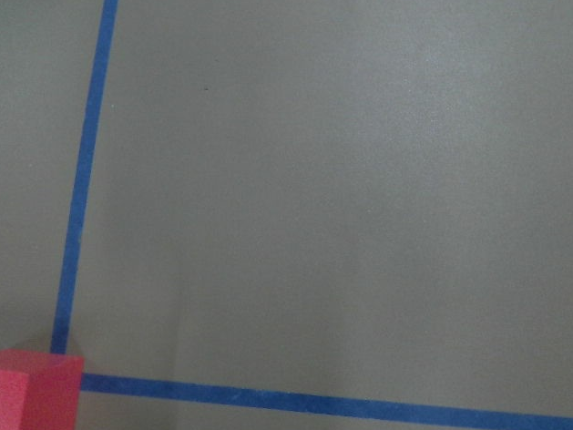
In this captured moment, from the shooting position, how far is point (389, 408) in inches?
9.17

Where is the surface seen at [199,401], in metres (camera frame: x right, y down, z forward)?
(-0.050, 0.107, 0.240)

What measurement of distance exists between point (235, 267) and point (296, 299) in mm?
41

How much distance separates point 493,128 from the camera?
0.26m

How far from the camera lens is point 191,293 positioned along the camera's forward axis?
0.823 ft

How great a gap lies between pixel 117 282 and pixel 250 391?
4.03 inches

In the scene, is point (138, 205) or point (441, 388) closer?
point (441, 388)

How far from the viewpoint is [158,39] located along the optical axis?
0.922 feet

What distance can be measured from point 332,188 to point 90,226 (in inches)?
5.99

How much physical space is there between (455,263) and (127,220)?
19.9 centimetres

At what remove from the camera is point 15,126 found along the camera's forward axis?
0.910 ft

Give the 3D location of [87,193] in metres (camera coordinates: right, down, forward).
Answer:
(-0.126, -0.014, 0.266)

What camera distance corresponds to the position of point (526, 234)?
0.800 ft

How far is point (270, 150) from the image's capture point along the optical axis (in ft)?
0.86

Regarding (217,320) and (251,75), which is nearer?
(217,320)

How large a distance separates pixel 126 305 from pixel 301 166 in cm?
13.5

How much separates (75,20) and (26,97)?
0.06m

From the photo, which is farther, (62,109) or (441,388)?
(62,109)

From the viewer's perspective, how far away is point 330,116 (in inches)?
10.39

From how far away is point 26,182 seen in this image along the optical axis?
270 mm

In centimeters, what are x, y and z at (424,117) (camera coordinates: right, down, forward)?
(8.6, -6.1, 26.0)
